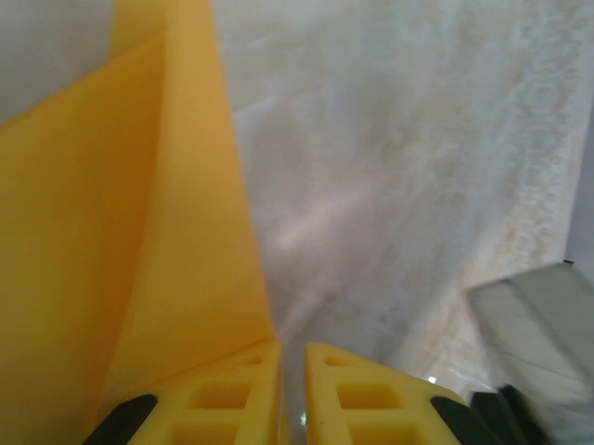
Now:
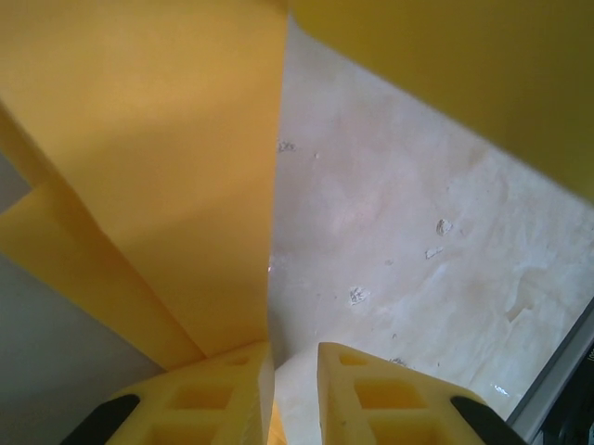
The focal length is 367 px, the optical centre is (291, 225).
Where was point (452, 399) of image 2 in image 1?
on the gripper
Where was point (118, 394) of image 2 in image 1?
on the gripper
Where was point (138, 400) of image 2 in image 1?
on the gripper
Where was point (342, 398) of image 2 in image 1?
on the gripper
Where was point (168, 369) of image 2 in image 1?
on the gripper
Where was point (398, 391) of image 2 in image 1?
on the gripper
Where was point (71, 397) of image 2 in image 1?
out of view
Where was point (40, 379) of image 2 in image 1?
out of view
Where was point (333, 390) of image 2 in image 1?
on the gripper
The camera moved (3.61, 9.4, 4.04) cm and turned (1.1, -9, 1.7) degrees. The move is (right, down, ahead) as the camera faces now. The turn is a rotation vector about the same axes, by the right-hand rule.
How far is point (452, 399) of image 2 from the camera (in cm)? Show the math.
In image 1: it moves with the camera, so can't triangulate
Depth ~ 6.2 cm
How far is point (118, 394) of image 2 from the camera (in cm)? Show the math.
In image 1: it moves with the camera, so can't triangulate
Depth ~ 6.4 cm
